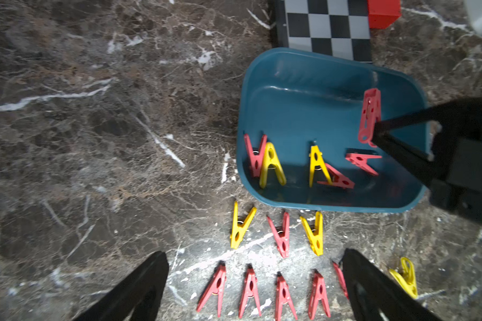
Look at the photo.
Q: Picture-wise, does getting the black-and-grey checkered board at (327, 26) to the red clothespin at (217, 284) require moving it down or up?
A: down
Q: Is the end effector's horizontal position to the right of the black-and-grey checkered board at (327, 26)? (Y/N)
A: N
Q: Determine whether the gripper lies to the right or left of the yellow clothespin at (407, 280) in image coordinates.
A: left
Q: Compared to the black-and-grey checkered board at (327, 26), is the red clothespin at (217, 284) more to the left or to the right in this photo?
A: left
Q: When the yellow clothespin at (407, 280) is moved to the black-and-grey checkered board at (327, 26), is the motion up or down in the image?
A: up
